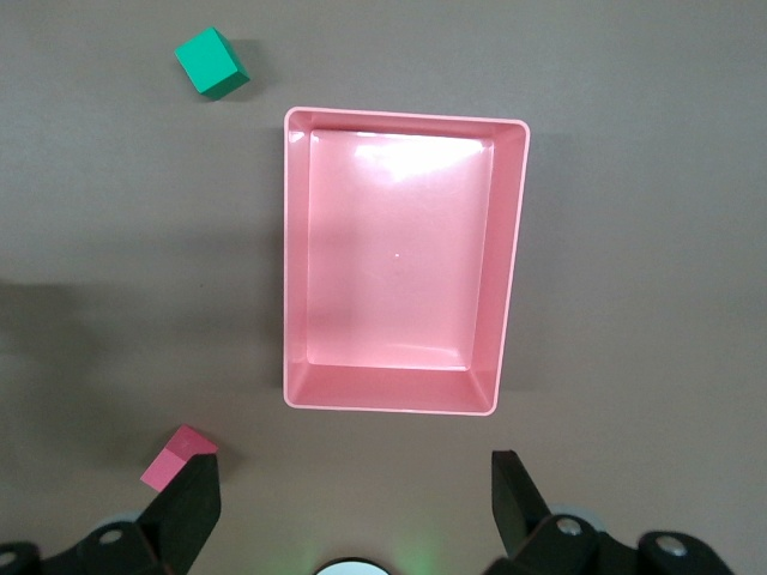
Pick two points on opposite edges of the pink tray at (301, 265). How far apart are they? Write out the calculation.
Real size ≈ 24.4 cm
Edge pixels: (284, 257), (513, 267)
Size in pixels = √((513 − 284)² + (267 − 257)²) = 229 px
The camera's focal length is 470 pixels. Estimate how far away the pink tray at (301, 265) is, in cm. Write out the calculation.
Depth = focal length × real size / size in pixels = 470 × 24.4 / 229 = 50.1 cm
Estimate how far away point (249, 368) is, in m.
0.62
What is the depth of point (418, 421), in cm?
63.9
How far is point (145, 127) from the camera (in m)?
0.54
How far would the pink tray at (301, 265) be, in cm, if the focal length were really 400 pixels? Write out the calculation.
Depth = focal length × real size / size in pixels = 400 × 24.4 / 229 = 42.6 cm
